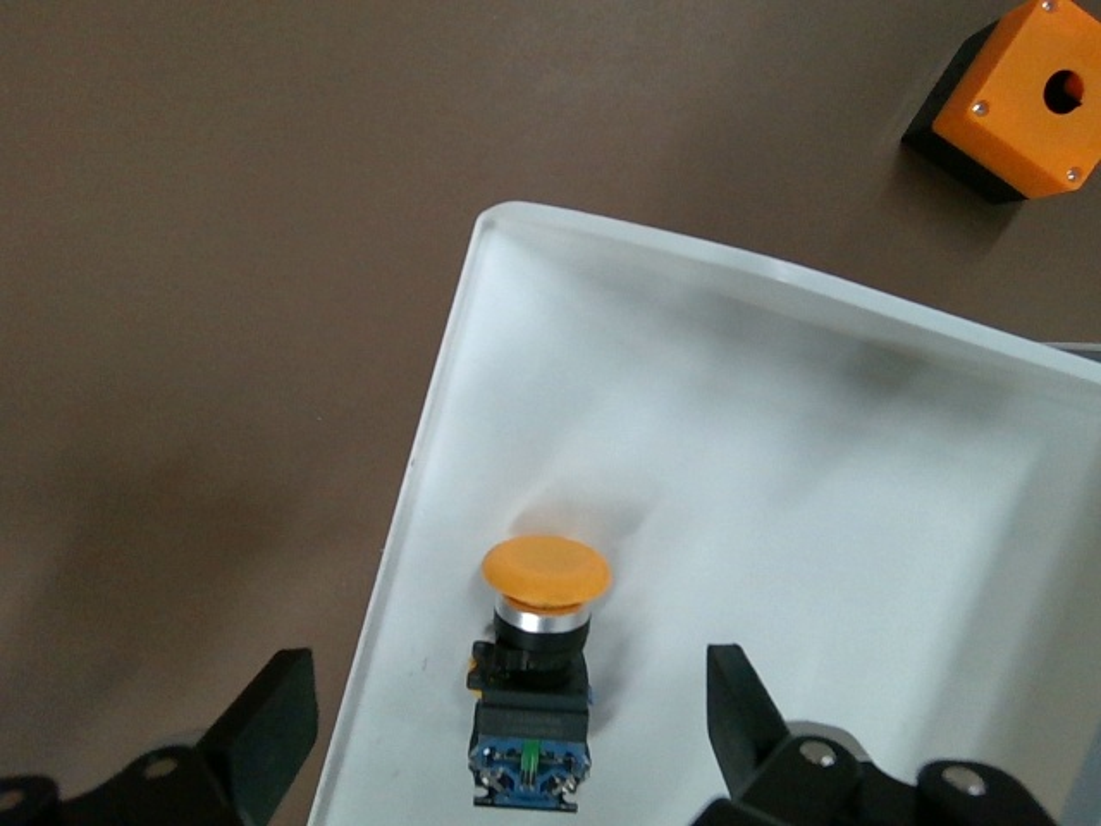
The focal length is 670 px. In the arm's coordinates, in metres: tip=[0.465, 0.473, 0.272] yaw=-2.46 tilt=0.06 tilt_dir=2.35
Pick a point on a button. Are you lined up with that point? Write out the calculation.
Button: at (541, 665)
Going straight down, the gripper lands at: (517, 584)
Gap right in the picture ≈ 0.007 m
Gap up in the picture ≈ -0.025 m
Picture right, in the arm's axes = (cos(yaw), sin(yaw)) = (cos(-2.46), sin(-2.46)) = (-0.777, -0.630)
Picture up, in the arm's axes = (-sin(yaw), cos(yaw)) = (0.630, -0.777)
Move = gap right × picture right + gap up × picture up = 0.007 × (-0.777, -0.630) + (-0.025) × (0.630, -0.777) = (-0.021, 0.015) m
New position = tip + move = (0.465, 0.473) + (-0.021, 0.015) = (0.444, 0.488) m
Distance to move = √((-0.021)² + 0.015²) = 0.026 m
Lined up (within 0.02 m)? 0.026 ≥ 0.02, so no
